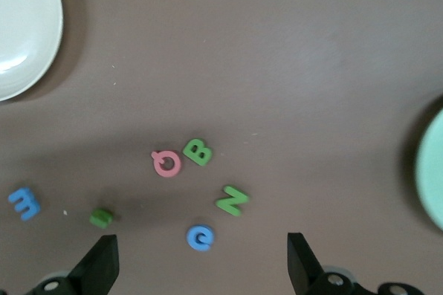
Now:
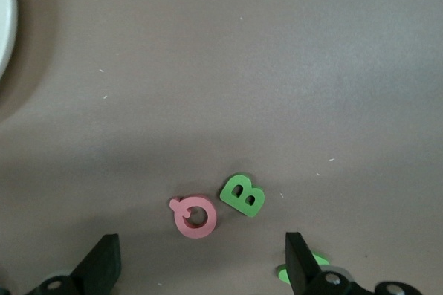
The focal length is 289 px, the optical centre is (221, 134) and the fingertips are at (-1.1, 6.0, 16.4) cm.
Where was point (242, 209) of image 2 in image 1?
[196, 161]
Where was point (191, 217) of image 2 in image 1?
[164, 163]
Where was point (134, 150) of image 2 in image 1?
[130, 119]
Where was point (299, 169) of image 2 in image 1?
[234, 138]
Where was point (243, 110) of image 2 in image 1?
[202, 99]
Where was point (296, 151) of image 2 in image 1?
[233, 127]
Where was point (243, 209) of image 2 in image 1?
[197, 160]
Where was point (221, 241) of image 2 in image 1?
[182, 180]
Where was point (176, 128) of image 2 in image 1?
[159, 107]
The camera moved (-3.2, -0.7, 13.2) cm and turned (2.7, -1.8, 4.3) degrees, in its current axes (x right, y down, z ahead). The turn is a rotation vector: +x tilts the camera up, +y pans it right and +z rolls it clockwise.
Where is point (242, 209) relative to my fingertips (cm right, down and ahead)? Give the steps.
Match in image 1: (196, 161)
Lens distortion: small
With the camera's turn undone = (196, 161) rotated by (-2.7, 1.8, -4.3) degrees = (208, 176)
Disparity in x = 208 - 242 = -34 px
Pixels from centre = 208 - 221 = -13 px
Depth = (focal length · move right - pixels from centre · move ahead) / disparity = (289 · (-3.2) - (-13) · 13.2) / (-34) = (-924.8 - (-171.6)) / (-34) = -753.2 / (-34) = 22.2 cm
Right of the camera = (x - centre x) · depth / focal length = (242 - 221) · 22.2 / 289 = 1.6 cm
Down from the camera = (y - centre y) · depth / focal length = (209 - 134) · 22.2 / 289 = 5.8 cm
From the fingertips = (right, down, depth) - fingertips = (1.6, 5.8, 22.2) - (-1.1, 6.0, 16.4) = (2.7, -0.2, 5.8) cm
If I closed now, would that point be between the fingertips? no
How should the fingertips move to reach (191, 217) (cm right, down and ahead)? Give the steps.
Match in image 1: (164, 163)
Lens distortion: small
With the camera's turn undone = (164, 163) rotated by (-2.7, 1.8, -4.3) degrees = (176, 180)
Disparity in y = 180 - 217 = -37 px
Pixels from centre = 180 - 134 = 46 px
Depth = (focal length · move down - pixels from centre · move ahead) / disparity = (289 · (-0.7) - 46 · 13.2) / (-37) = (-202.3 - 607.2) / (-37) = -809.5 / (-37) = 21.9 cm
Right of the camera = (x - centre x) · depth / focal length = (191 - 221) · 21.9 / 289 = -2.3 cm
Down from the camera = (y - centre y) · depth / focal length = (217 - 134) · 21.9 / 289 = 6.3 cm
From the fingertips = (right, down, depth) - fingertips = (-2.3, 6.3, 21.9) - (-1.1, 6.0, 16.4) = (-1.2, 0.3, 5.5) cm
If I closed now, would that point be between the fingertips? no
